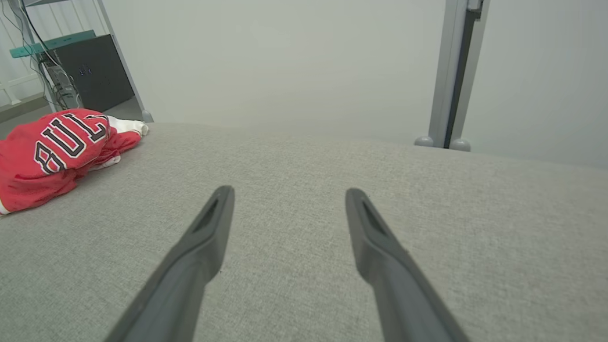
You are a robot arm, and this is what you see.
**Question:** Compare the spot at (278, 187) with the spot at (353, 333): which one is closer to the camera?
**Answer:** spot at (353, 333)

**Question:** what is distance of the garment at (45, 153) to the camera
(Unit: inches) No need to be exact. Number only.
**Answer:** 13

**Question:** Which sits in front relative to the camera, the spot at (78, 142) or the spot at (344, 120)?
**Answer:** spot at (78, 142)

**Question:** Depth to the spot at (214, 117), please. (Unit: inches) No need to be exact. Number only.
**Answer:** 34

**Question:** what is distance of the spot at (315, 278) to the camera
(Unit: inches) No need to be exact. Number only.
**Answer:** 8

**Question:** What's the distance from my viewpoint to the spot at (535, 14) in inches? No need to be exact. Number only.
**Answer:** 17

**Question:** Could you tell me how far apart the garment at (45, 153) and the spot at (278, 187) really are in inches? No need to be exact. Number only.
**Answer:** 11

